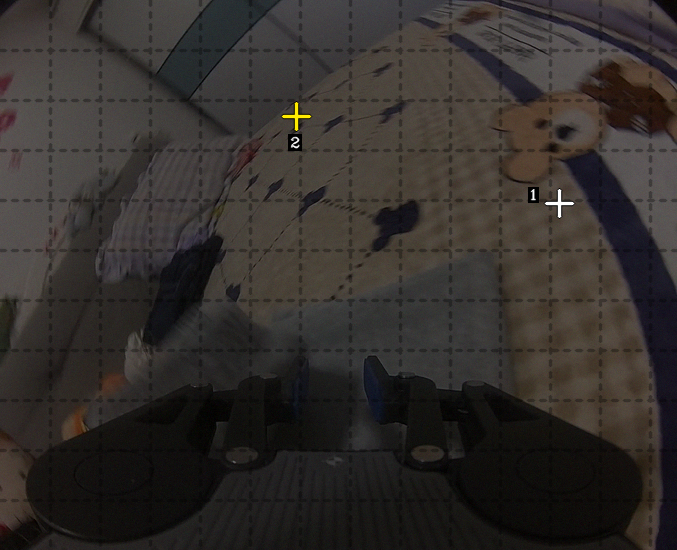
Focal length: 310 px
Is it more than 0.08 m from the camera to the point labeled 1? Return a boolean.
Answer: True
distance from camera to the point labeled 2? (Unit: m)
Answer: 0.952 m
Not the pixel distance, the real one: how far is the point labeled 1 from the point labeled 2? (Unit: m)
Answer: 0.970 m
